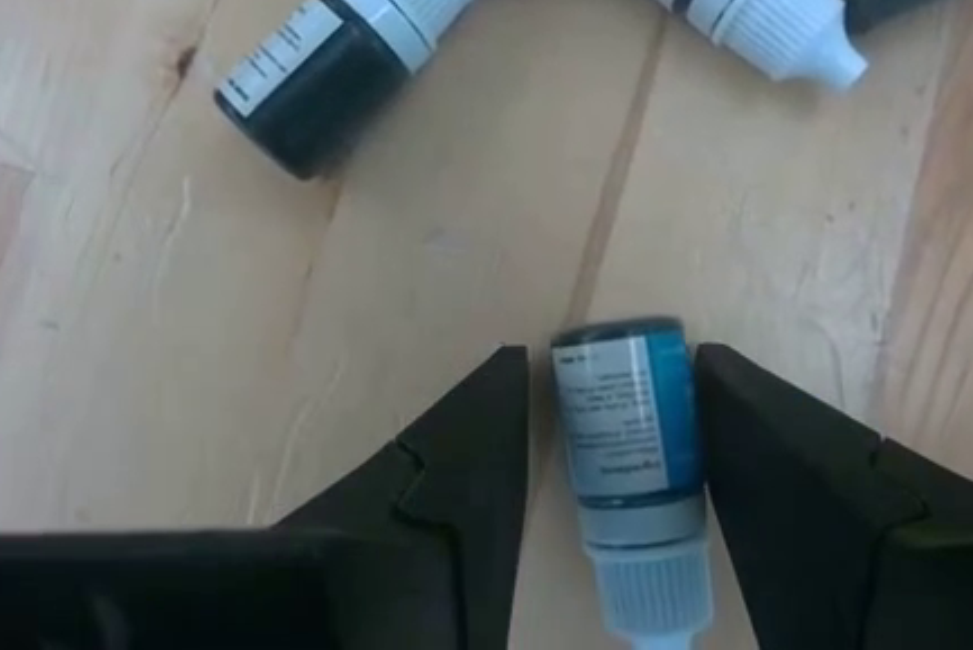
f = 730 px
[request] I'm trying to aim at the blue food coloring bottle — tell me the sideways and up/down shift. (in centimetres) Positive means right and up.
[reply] (+0.0, -0.1)
